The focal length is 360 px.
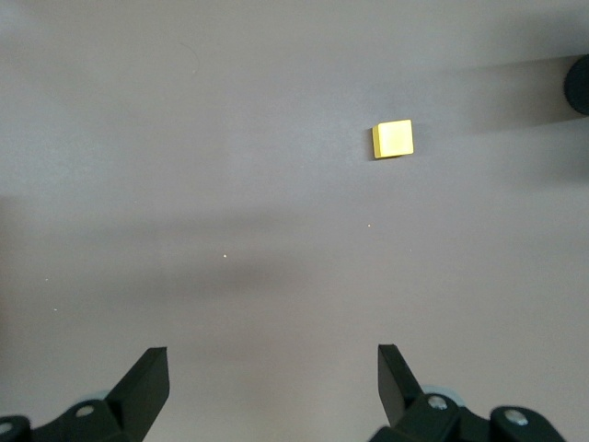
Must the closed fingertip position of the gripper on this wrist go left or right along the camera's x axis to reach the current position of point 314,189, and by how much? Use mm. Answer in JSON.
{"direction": "right", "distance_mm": 39}

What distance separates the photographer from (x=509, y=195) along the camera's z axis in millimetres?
583

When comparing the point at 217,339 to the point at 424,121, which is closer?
the point at 424,121

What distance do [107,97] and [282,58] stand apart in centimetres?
28.5

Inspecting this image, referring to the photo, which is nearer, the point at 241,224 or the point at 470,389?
the point at 241,224

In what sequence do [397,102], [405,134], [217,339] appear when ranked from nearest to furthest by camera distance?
[405,134] < [397,102] < [217,339]

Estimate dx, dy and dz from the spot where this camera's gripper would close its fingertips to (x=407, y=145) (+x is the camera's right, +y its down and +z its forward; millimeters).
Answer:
(175, -173, 364)

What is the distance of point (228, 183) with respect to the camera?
58.4 cm

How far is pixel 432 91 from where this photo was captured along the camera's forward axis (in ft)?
1.838

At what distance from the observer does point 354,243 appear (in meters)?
0.597

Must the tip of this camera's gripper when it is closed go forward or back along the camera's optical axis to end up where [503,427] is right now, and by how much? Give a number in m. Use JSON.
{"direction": "back", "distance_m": 0.072}

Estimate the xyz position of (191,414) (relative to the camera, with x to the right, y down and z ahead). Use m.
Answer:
(-0.192, 0.352, 0.647)

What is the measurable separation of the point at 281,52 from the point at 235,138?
152mm

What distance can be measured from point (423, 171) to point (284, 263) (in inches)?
10.82

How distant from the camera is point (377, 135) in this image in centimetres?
54.0

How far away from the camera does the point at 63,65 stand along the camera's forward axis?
0.556 metres

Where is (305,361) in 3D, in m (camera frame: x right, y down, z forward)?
(0.015, 0.246, 0.630)

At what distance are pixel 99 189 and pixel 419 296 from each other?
1.858 feet

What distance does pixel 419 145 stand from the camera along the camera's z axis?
0.573m

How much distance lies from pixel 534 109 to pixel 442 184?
7.27 inches

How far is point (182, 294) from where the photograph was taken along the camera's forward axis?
613mm

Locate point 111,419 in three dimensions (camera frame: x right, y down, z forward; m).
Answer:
(-0.053, 0.056, 0.100)

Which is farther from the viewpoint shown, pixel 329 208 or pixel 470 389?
pixel 470 389

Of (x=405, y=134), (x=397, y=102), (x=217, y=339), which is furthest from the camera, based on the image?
(x=217, y=339)

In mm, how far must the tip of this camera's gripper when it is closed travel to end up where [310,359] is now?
501

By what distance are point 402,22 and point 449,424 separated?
0.591 metres

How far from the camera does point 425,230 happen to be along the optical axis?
593mm
